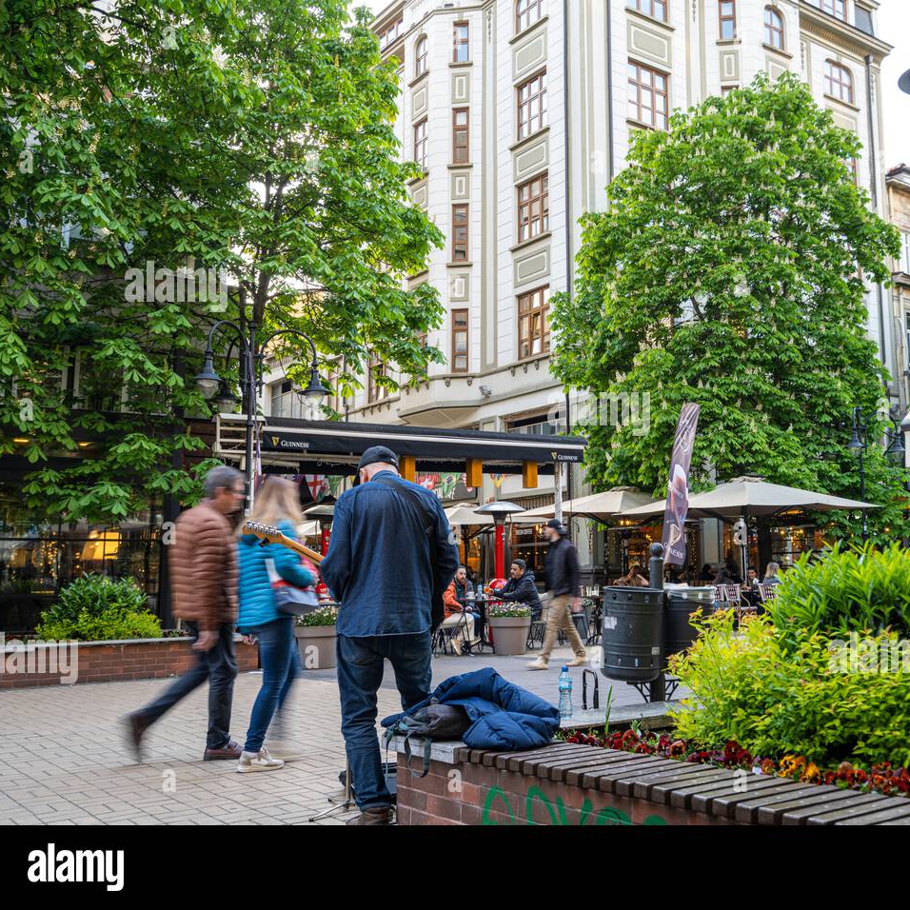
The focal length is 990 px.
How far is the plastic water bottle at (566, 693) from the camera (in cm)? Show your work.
Opposite edges: (565, 665), (565, 721)
Actual span ≈ 33.8 cm
Span in the image = 721 − 665 = 56 px
Distance = focal length × actual span / span in the image = 990 × 33.8 / 56 = 597.5 cm
